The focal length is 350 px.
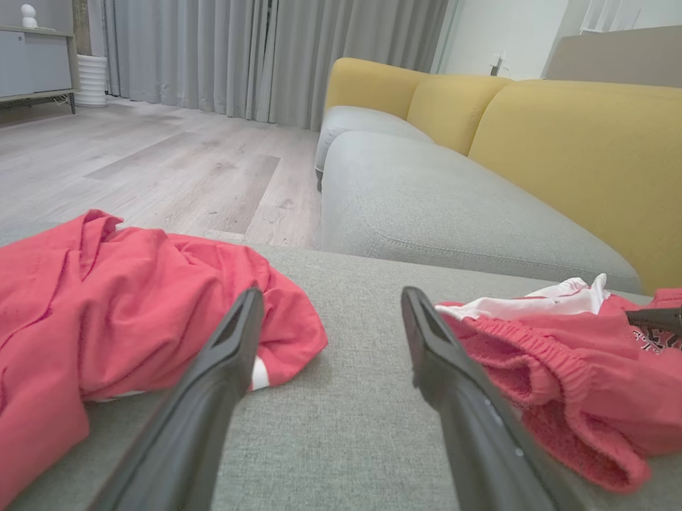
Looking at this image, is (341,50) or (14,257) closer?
(14,257)

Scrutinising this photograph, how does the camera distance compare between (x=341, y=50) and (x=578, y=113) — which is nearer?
(x=578, y=113)

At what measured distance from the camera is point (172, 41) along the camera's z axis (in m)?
3.009

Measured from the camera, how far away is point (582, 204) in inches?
34.18

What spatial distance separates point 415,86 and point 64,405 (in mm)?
2747

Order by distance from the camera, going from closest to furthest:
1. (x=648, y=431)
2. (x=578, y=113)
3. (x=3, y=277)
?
(x=3, y=277), (x=648, y=431), (x=578, y=113)

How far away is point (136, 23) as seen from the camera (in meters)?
2.902

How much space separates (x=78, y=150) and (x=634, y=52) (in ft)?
7.603

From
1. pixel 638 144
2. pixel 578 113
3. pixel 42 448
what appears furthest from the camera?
pixel 578 113

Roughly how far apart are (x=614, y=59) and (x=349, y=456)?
5.429 feet

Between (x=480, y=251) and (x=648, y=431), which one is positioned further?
(x=480, y=251)

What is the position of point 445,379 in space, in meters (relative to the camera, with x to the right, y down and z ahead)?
(0.023, 0.028, 0.076)

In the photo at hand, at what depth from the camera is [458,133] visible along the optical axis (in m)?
1.636

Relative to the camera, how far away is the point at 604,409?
0.170 m

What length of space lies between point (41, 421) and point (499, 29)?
8.616 ft

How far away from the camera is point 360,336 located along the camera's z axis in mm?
247

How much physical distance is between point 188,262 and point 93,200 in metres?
1.306

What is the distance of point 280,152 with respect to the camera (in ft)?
7.663

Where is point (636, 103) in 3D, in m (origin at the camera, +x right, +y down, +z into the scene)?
(0.675, -0.347, 0.799)

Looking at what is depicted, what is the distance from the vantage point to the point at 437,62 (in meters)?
3.065

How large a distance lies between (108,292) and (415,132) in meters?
1.852

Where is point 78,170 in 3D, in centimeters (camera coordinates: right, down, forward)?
(-110.9, -36.0, 142.1)

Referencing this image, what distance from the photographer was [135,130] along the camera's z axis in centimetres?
214.3
